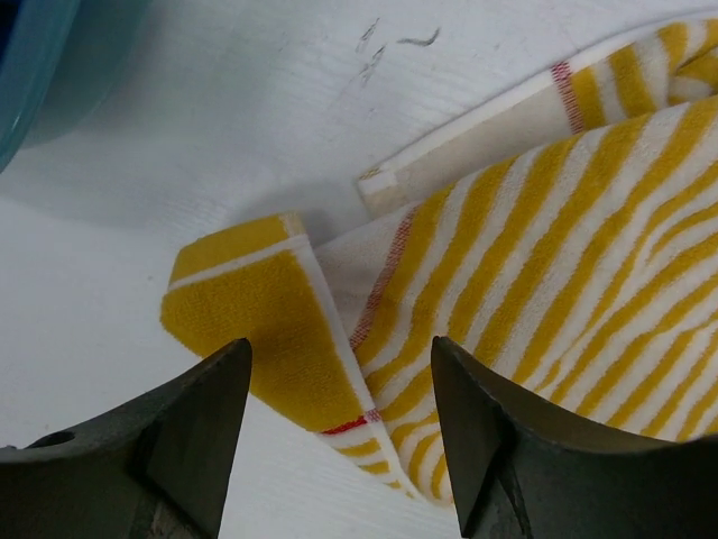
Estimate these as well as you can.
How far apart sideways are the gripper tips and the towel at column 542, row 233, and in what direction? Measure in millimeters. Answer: right by 74 mm
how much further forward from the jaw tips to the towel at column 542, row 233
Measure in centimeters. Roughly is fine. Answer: 4 cm
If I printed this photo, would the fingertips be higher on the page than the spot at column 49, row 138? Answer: no
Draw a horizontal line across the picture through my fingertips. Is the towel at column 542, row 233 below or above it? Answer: above
